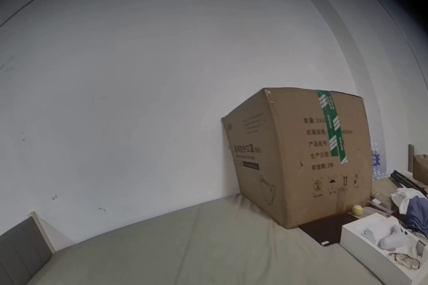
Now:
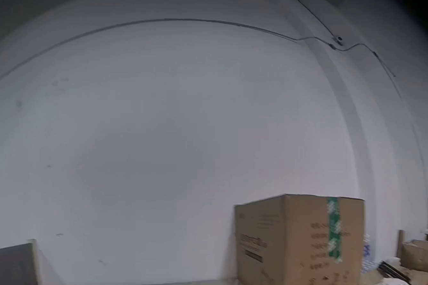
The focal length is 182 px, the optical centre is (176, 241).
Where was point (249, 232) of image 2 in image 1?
[240, 141]
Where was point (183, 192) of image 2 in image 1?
[163, 116]
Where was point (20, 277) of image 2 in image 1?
[31, 252]
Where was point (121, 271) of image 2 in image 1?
[122, 213]
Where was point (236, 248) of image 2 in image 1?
[233, 162]
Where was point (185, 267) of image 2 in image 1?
[185, 192]
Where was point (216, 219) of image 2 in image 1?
[205, 136]
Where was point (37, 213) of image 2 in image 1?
[28, 187]
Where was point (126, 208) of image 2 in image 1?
[110, 149]
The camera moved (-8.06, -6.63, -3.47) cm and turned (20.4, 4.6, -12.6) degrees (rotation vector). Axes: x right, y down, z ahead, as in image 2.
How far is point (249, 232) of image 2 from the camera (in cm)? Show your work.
In image 1: (240, 141)
Lens distortion: too large to triangulate
Estimated depth ≈ 95.4 cm
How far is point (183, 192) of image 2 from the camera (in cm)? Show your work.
In image 1: (163, 116)
Lens distortion: too large to triangulate
Estimated depth ≈ 115.2 cm
